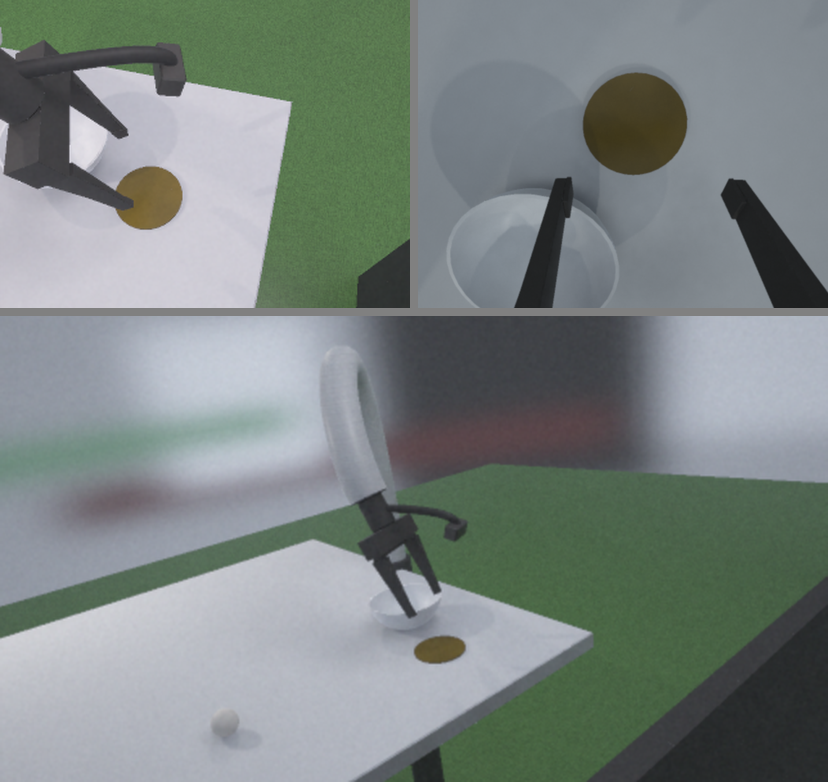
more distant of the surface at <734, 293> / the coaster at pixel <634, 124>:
the surface at <734, 293>
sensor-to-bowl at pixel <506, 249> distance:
229 millimetres
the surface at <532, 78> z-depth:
186 millimetres
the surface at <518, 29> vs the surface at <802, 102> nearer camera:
the surface at <518, 29>
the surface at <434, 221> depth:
228 millimetres
